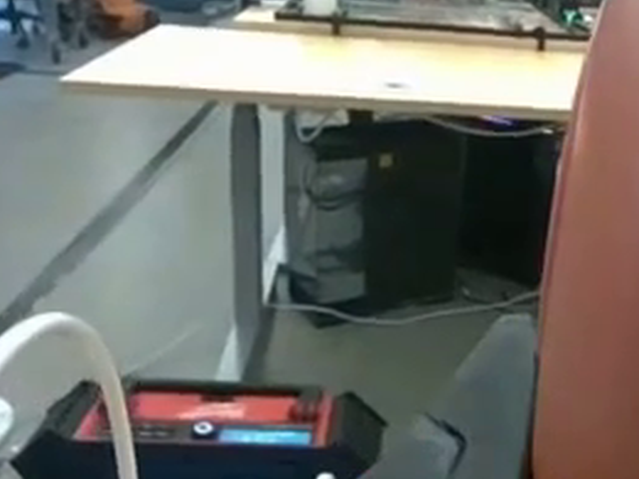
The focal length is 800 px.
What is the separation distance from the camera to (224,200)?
10.662 feet

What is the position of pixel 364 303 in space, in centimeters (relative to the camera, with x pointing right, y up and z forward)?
(14.1, -18.7, 238.6)

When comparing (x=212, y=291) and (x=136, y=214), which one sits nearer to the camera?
(x=212, y=291)

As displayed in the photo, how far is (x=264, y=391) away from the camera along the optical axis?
138.0 centimetres

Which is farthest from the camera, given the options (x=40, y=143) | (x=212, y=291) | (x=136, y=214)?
(x=40, y=143)

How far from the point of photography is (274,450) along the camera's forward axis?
125.9cm

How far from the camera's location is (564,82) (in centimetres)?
185.8

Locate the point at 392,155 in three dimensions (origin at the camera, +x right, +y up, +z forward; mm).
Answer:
(205, 232, 2218)

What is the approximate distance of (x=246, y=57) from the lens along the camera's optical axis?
1944mm

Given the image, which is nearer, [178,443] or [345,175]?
[178,443]

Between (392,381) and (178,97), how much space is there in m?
0.894

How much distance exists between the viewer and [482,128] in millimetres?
2274

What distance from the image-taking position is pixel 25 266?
272.2cm

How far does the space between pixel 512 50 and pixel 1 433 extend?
156.3 centimetres

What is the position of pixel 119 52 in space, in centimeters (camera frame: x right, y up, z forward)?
(-44.4, 43.1, 195.6)

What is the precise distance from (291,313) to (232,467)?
1153 millimetres

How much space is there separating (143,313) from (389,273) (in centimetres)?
70.3

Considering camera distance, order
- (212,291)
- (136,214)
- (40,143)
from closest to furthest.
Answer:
1. (212,291)
2. (136,214)
3. (40,143)

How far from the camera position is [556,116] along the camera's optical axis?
5.330 feet

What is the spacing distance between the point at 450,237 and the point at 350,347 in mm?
459

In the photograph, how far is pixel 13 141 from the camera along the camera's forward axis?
388.1 centimetres

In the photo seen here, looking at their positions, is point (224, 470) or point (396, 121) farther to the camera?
point (396, 121)

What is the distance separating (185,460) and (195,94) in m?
0.740
